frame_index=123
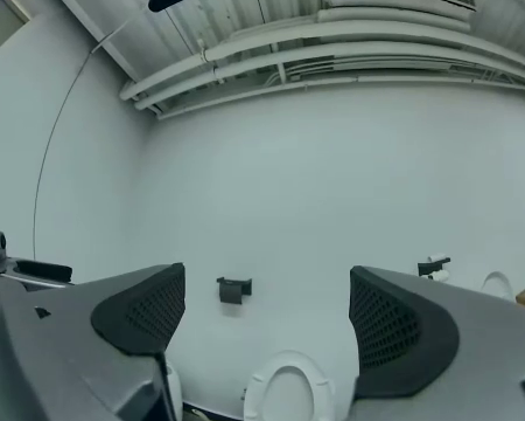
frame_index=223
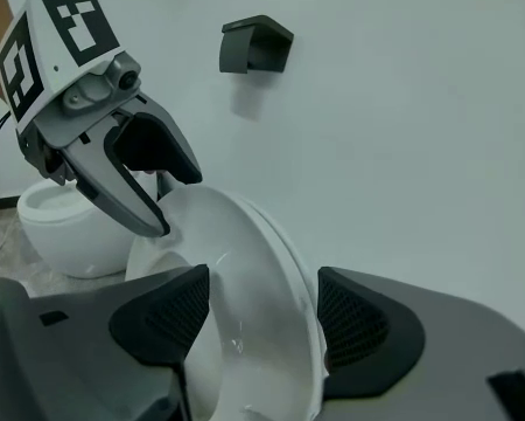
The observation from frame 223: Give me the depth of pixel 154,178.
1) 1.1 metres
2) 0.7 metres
2) 0.7 metres
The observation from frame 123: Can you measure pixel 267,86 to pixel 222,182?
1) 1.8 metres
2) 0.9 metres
2) 0.9 metres
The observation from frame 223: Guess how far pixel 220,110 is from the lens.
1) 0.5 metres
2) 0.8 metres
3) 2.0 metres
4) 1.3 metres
1) 0.5 metres
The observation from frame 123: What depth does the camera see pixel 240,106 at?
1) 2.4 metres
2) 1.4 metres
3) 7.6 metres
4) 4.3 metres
2) 1.4 metres
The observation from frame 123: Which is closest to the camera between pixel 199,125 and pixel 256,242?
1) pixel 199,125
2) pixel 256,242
2) pixel 256,242
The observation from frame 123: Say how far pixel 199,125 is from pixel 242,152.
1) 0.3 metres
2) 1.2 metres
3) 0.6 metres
3) 0.6 metres
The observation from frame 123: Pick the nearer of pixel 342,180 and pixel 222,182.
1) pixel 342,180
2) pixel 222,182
1) pixel 342,180
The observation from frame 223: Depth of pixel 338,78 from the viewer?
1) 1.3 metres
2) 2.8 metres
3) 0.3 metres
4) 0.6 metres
3) 0.3 metres
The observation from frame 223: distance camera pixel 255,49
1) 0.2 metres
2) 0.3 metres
2) 0.3 metres
